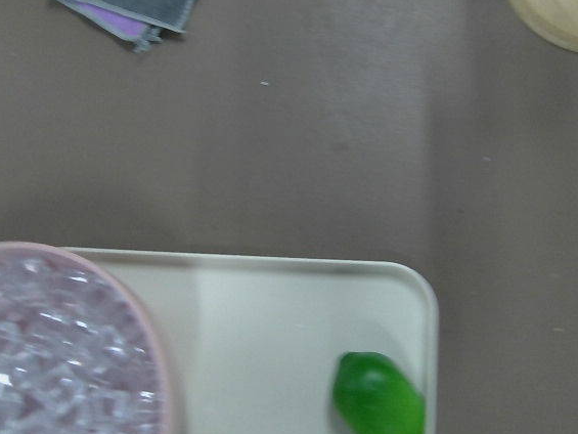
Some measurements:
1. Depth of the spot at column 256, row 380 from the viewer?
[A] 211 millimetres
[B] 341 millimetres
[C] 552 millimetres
B
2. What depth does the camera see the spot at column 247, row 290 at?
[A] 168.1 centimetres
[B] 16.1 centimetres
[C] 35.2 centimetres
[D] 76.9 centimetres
C
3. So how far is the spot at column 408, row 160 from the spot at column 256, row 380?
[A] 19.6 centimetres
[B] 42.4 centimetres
A
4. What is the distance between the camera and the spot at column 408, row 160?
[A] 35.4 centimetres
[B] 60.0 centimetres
A
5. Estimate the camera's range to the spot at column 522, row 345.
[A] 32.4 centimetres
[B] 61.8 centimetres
A
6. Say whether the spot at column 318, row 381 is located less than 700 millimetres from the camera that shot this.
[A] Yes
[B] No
A
